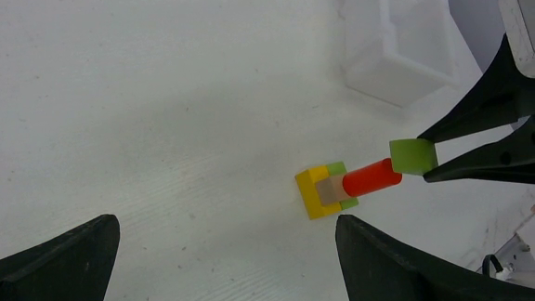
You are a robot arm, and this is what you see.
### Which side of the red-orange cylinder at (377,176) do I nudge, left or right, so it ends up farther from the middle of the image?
left

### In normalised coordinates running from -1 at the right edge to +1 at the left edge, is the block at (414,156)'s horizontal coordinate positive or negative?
negative

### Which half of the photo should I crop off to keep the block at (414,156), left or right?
left

